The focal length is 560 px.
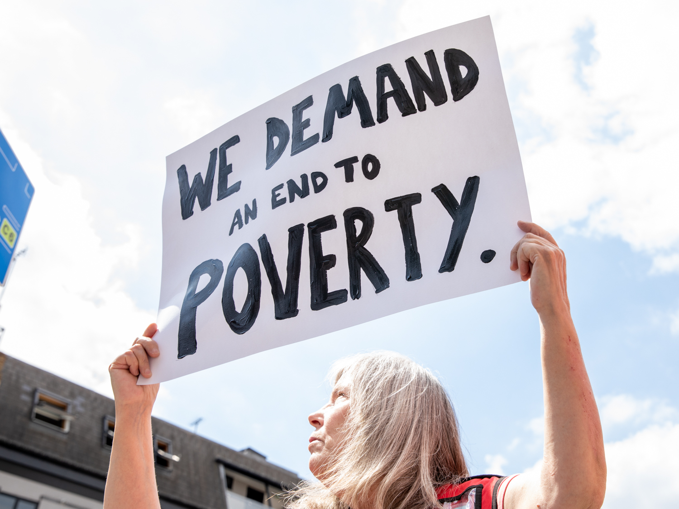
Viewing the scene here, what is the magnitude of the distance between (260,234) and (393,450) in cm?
81

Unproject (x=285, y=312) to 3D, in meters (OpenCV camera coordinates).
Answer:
(-0.16, 0.17, 1.68)

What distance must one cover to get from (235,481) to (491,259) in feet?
57.6

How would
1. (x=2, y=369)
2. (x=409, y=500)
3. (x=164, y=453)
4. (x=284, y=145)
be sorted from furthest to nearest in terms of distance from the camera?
(x=164, y=453), (x=2, y=369), (x=284, y=145), (x=409, y=500)

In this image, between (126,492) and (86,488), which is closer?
(126,492)

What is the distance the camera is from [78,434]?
13531 mm

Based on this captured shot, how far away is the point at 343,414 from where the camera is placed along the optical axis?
1669 mm

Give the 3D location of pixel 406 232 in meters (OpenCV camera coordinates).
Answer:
(0.19, -0.06, 1.60)

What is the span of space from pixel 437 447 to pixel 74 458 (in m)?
13.7

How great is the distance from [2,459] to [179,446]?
204 inches

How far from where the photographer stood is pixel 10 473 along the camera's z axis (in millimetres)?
11727

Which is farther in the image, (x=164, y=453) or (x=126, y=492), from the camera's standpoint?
(x=164, y=453)

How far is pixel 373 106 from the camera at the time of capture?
6.06 feet

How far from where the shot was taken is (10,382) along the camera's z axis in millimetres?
12953

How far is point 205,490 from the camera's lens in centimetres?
1570

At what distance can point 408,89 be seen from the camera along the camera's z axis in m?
1.81

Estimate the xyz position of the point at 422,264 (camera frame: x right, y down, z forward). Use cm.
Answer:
(22, 3, 153)

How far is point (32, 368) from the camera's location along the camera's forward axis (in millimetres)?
13695

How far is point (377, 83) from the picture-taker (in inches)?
73.6

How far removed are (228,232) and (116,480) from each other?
850 mm

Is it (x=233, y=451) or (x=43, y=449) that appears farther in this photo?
(x=233, y=451)

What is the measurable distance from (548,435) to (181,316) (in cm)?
123

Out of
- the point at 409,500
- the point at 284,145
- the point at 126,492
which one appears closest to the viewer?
the point at 409,500
